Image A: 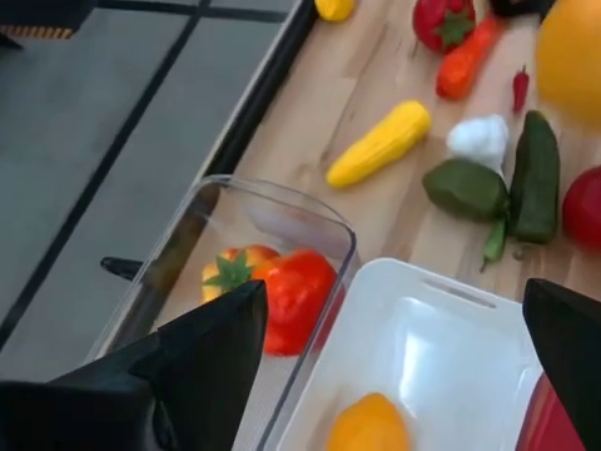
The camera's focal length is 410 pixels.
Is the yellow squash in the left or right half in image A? Right
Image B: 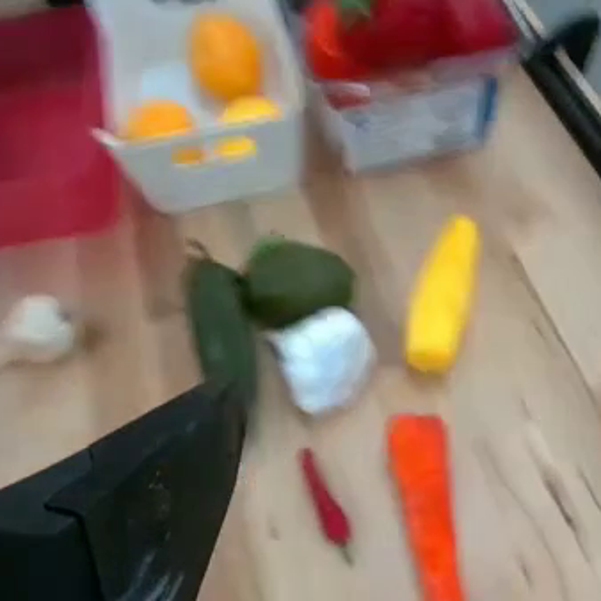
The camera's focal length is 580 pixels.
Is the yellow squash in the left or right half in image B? Right
